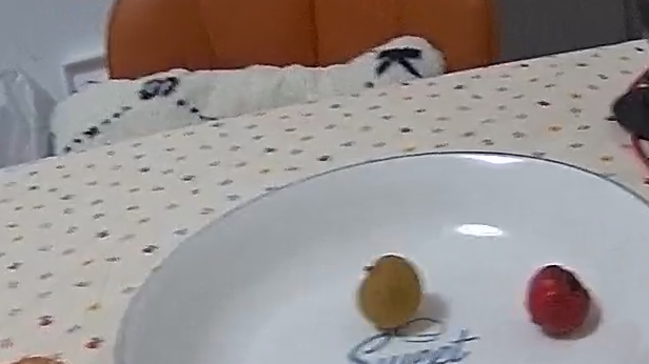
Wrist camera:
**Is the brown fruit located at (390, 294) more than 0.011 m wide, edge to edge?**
Yes

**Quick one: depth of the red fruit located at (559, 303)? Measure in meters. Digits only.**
0.268

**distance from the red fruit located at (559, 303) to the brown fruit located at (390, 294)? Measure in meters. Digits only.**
0.065

